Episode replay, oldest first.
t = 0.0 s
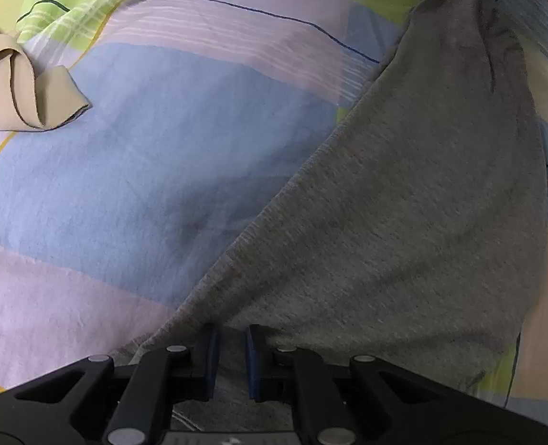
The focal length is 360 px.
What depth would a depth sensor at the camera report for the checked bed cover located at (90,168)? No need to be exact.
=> ~168 millimeters
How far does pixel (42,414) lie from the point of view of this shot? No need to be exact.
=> ~53 millimeters
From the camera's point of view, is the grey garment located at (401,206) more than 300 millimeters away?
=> no
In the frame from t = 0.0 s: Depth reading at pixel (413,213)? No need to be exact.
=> ~192 millimeters
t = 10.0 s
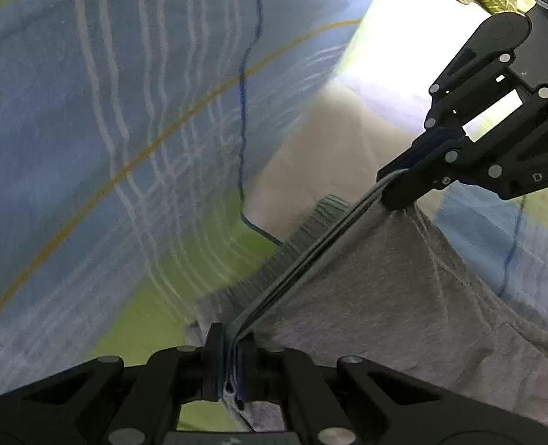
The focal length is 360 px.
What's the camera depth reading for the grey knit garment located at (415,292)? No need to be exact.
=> ~192 millimeters
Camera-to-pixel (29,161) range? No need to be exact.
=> ~70 millimeters
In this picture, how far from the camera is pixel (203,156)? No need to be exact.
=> ~149 millimeters
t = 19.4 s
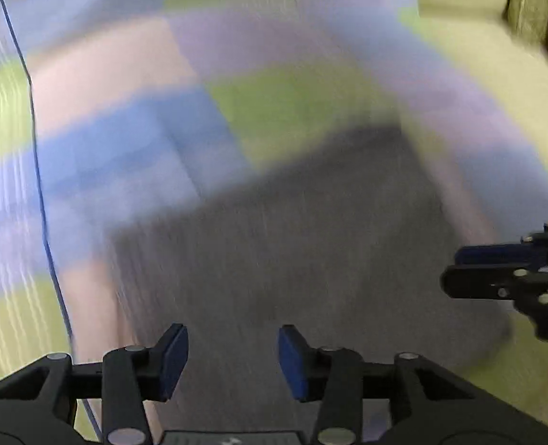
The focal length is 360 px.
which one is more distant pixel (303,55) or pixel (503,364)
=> pixel (303,55)
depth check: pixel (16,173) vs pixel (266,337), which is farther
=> pixel (16,173)
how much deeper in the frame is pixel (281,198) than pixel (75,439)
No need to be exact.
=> ~179 millimeters
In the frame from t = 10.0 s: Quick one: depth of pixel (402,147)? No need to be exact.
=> ~265 millimeters
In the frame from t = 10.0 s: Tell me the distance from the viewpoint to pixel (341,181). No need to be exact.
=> ~242 millimeters
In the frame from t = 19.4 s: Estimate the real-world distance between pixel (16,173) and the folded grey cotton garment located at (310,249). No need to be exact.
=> ~226 millimeters
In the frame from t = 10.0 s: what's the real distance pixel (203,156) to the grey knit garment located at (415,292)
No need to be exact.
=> ~139 millimeters
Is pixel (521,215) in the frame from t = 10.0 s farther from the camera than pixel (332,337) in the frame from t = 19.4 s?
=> yes
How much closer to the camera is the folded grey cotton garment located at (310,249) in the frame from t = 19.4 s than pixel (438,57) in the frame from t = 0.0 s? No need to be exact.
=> 50 millimeters
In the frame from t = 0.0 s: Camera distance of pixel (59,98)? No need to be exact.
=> ~176 millimeters
